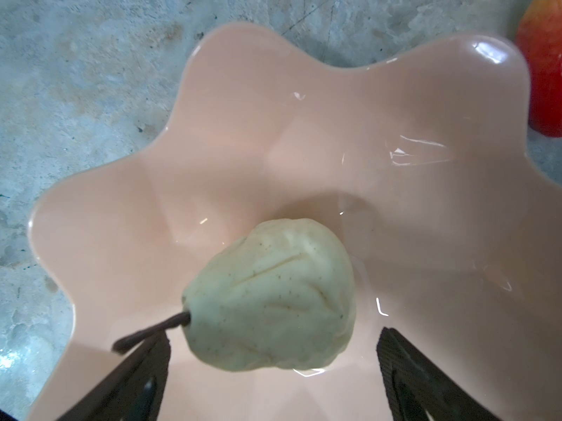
fingertip plane to the salmon-pink scalloped fruit bowl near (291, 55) - 0.048 m
measured fingertip distance to the cream wrinkled pear - 0.025 m
TCP aim correction toward the salmon-pink scalloped fruit bowl - 0.009 m right, 0.096 m up
